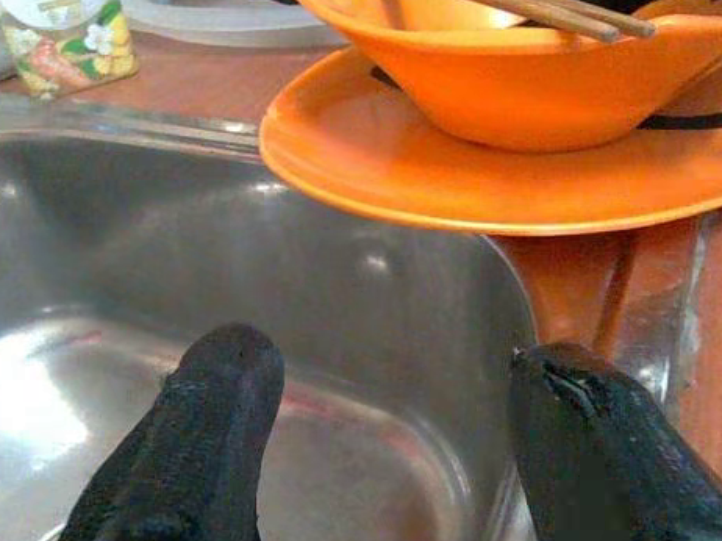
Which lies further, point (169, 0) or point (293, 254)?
point (169, 0)

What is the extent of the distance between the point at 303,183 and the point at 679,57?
117 millimetres

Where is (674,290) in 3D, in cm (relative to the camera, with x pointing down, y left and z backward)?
(0.6, -9.5, -19.4)

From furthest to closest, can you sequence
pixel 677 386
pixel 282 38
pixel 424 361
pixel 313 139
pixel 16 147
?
pixel 282 38
pixel 16 147
pixel 424 361
pixel 313 139
pixel 677 386

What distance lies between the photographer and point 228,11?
433 millimetres

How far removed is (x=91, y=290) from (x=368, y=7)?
0.248 meters

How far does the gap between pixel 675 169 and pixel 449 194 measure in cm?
8.4

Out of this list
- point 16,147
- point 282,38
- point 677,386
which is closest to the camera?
point 677,386

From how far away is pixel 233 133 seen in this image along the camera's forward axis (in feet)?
1.028

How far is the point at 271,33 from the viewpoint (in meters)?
0.409

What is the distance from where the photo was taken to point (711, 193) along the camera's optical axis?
205mm

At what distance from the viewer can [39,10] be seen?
0.367m

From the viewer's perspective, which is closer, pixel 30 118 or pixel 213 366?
pixel 213 366

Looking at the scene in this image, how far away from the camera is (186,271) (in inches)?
13.97

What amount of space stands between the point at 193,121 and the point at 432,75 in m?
0.169

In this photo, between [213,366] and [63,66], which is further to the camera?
[63,66]

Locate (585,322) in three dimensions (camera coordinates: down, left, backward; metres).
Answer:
(0.016, -0.066, -0.188)

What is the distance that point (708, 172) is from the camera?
22.6 cm

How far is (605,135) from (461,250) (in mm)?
69

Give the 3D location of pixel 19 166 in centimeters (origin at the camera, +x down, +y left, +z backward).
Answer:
(-5.9, 19.3, -35.2)

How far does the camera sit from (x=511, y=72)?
7.68 inches

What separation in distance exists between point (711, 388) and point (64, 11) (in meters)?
0.386

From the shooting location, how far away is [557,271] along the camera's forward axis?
207mm
